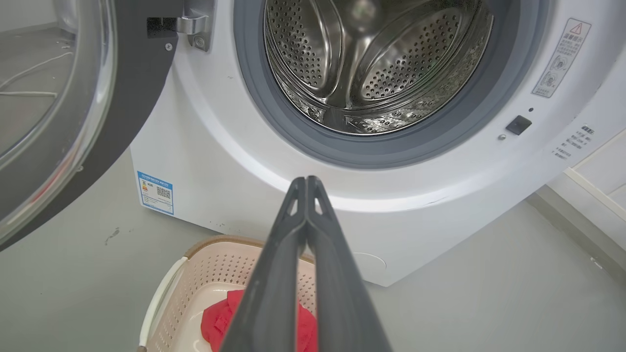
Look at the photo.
Prompt: how far is point <559, 327> from point <68, 297> in real life
Report lengths in cm. Return JSON.
Response: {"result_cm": 130.3}

Prompt: Range to point <201, 70> in cm? Return JSON.
Response: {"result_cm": 31.4}

Prompt: Find the difference in distance from the camera, point <405, 61> versus point <220, 77>. Report lengths in cm. Return JSON.
Response: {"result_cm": 31.9}

Prompt: how much farther is point <511, 276> compared to point <124, 252>
Report lengths in cm. Return JSON.
Response: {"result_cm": 35.7}

Prompt: Which is closer to where the photo was taken from, point <559, 327> or point <68, 297>? Return JSON.
Response: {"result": "point <68, 297>"}

